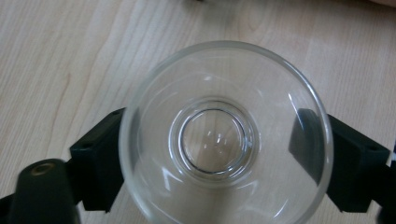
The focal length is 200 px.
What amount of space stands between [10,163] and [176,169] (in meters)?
0.128

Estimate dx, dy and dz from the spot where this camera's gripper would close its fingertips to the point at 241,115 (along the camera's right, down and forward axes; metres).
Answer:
(0.022, -0.005, 0.037)

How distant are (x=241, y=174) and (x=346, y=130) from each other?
3.12 inches

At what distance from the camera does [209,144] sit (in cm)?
14.8

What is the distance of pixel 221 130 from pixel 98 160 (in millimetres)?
95

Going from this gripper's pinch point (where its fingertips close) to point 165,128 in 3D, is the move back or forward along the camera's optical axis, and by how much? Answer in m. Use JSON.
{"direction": "forward", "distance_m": 0.029}

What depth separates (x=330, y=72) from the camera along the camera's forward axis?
0.516 ft

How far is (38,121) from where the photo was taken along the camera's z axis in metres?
0.157

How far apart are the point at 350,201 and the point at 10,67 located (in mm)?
235

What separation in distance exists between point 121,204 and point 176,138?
2.51 inches

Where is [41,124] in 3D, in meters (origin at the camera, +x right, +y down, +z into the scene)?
(-0.122, 0.010, 0.157)

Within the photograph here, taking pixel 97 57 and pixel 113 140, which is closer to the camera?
pixel 113 140

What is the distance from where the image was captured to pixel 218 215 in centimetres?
13.0

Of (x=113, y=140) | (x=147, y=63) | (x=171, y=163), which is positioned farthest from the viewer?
(x=147, y=63)

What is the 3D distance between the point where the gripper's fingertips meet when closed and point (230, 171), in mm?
47

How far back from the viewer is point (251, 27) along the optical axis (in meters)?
0.163

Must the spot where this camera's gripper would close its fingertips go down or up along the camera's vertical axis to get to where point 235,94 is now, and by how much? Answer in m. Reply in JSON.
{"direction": "up", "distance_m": 0.020}

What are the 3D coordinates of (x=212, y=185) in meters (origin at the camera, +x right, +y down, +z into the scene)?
(0.010, 0.051, 0.141)

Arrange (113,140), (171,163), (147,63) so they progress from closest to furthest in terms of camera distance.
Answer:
(113,140), (171,163), (147,63)

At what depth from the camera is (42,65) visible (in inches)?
6.40

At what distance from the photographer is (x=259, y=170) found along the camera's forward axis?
5.46 inches

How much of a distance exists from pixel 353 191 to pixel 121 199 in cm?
14.1

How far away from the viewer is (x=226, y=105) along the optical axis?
0.152 m

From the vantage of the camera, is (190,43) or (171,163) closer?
(171,163)

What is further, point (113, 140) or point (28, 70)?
point (28, 70)

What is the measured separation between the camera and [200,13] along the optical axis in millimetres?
165

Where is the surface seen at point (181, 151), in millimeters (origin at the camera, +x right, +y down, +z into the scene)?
(-12, 28, 145)
